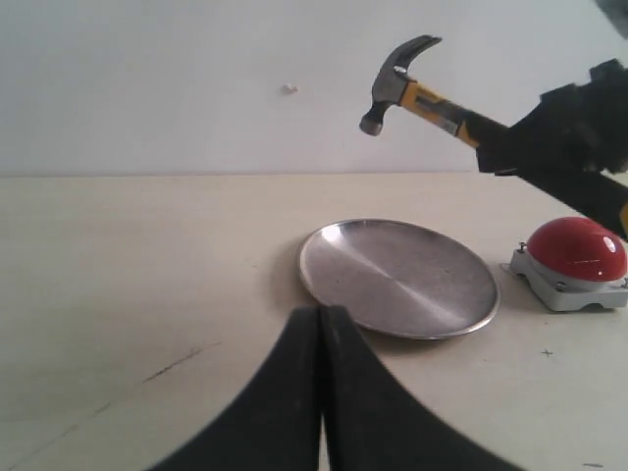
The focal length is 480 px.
In camera coordinates, the point at (449, 51) has a depth of 68 cm.
The z-distance from the camera to the point at (397, 306) is 46 cm.
The depth of the point at (596, 242) is 46 cm.
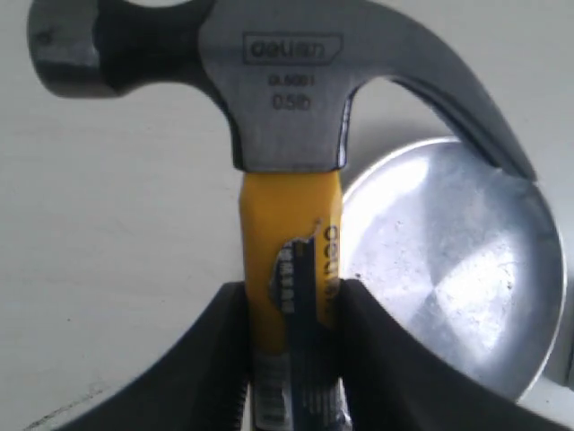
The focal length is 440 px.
In camera coordinates, the point at (300, 285) has a depth of 10 cm.
The z-distance from the camera to the point at (168, 114) is 24 cm.
The depth of the point at (430, 405) is 6 cm.
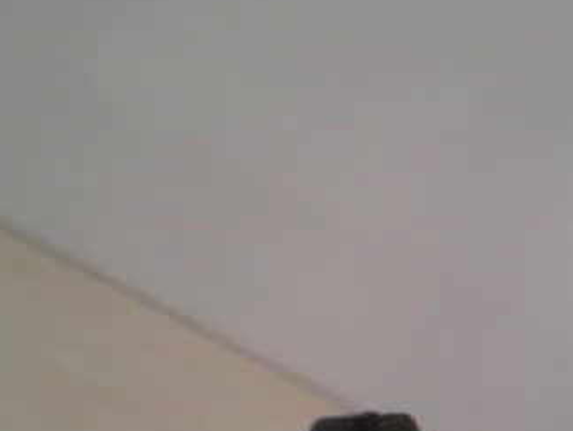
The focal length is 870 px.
In camera coordinates, the point at (312, 214) has a depth of 62 cm.
The z-distance from the camera to the point at (248, 34) is 56 cm.
The depth of the point at (18, 196) is 71 cm.
